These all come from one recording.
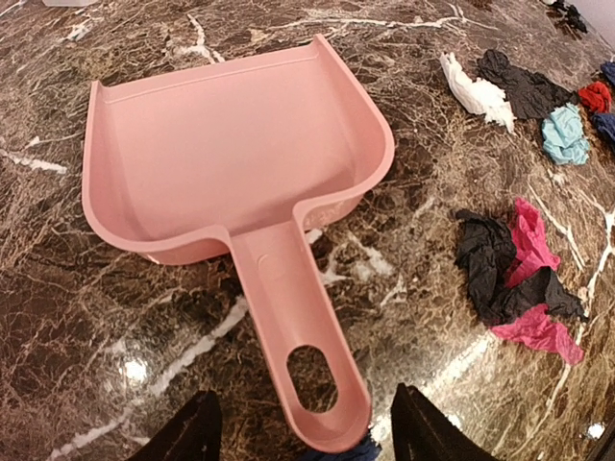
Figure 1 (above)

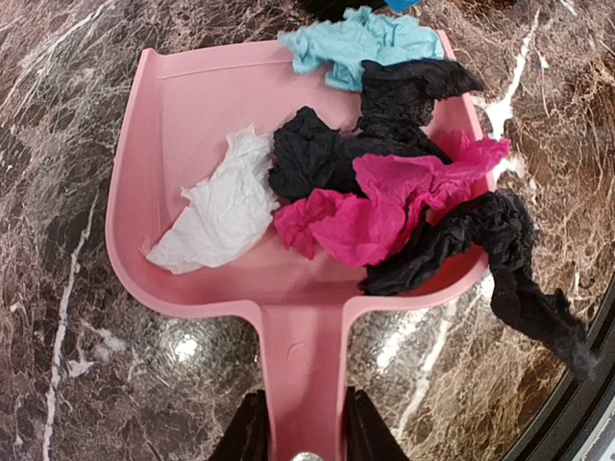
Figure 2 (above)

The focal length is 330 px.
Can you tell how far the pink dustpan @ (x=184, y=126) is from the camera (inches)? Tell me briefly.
Roughly 5.4 inches.

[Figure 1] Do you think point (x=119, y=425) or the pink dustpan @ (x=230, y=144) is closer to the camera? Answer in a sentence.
Point (x=119, y=425) sits closer.

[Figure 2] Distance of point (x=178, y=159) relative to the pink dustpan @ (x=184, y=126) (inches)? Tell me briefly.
Best guess: 0.6 inches.

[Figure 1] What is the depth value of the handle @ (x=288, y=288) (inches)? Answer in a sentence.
That's 4.3 inches.

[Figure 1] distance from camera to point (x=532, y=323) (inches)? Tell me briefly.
Around 5.5 inches.

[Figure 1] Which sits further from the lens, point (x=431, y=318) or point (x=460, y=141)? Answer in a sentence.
The more distant is point (x=460, y=141).

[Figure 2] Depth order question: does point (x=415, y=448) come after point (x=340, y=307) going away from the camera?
Yes

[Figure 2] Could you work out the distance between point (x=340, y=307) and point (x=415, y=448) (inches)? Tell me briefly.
Around 3.6 inches, point to point.

